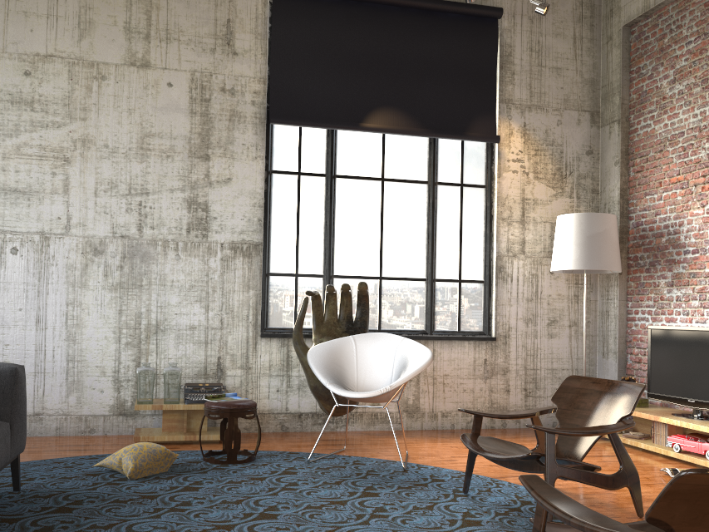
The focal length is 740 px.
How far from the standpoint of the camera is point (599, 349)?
8.14 m

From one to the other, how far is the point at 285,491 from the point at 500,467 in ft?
6.19

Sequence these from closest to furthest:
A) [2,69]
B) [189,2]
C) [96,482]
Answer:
[96,482], [2,69], [189,2]

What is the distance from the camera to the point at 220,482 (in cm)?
503

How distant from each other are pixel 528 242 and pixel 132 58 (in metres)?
4.46

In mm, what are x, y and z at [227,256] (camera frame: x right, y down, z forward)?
(-1245, -92, 7213)

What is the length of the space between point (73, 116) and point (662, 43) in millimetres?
5827

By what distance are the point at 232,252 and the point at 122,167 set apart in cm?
130

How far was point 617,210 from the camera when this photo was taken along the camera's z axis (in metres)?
7.96

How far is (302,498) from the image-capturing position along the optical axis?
183 inches

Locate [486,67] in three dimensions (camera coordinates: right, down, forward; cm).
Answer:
(142, -213, 800)

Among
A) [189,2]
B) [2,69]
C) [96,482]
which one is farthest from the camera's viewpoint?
[189,2]

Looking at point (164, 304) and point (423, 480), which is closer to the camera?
point (423, 480)

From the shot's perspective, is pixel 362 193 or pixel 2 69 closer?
pixel 2 69

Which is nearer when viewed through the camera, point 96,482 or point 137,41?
point 96,482

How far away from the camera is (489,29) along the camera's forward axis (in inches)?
315

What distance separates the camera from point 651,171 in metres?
7.58

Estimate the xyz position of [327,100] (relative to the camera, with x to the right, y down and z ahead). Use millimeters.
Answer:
(-271, -1682, 7548)

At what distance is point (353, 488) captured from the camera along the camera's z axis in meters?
4.95

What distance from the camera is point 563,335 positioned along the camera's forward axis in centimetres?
808

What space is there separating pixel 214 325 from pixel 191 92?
2274 millimetres

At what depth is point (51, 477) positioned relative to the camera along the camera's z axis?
5.06 m

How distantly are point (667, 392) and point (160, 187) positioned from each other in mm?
5095
